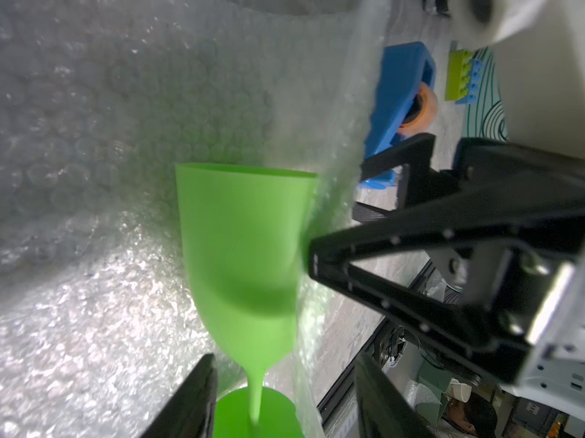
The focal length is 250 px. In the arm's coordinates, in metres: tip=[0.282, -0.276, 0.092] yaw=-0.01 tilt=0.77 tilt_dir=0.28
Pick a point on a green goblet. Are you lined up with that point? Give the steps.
Green goblet: pixel (239, 245)
Going straight down, the gripper lands at: (253, 333)
Offset right in the picture ~ -0.004 m
Offset up in the picture ~ 0.040 m
Picture right, in the arm's axes = (cos(yaw), sin(yaw)) = (cos(-0.01), sin(-0.01)) = (1.000, -0.010)
Picture up, in the arm's axes = (-sin(yaw), cos(yaw)) = (0.010, 1.000)
Move = offset right * picture right + offset up * picture up = -0.004 * (1.000, -0.010) + 0.040 * (0.010, 1.000) = (-0.004, 0.040) m
Goal = tip + move = (0.282, -0.276) + (-0.004, 0.040) = (0.278, -0.236) m
Distance to move = sqrt((-0.004)**2 + 0.040**2) = 0.040 m
Lined up (within 0.02 m)? 0.040 >= 0.02, so no
